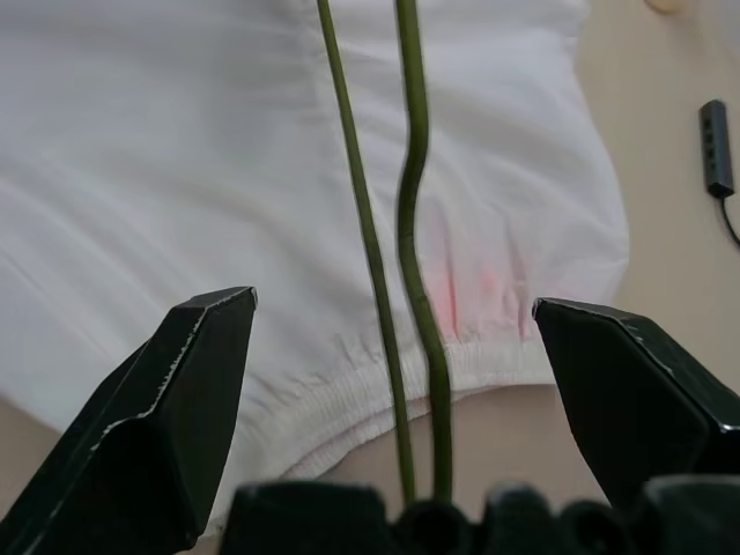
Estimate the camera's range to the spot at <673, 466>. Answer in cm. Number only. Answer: 6.1
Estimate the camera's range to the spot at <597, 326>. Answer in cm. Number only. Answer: 7.7
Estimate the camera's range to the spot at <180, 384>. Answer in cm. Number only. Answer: 6.2
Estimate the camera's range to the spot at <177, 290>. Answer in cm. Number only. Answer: 22.7
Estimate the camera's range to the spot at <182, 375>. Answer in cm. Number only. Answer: 6.2
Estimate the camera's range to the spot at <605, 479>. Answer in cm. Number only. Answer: 7.4
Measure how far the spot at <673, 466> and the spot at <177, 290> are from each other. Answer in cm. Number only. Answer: 21.4
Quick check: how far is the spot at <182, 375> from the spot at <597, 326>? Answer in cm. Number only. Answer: 6.6
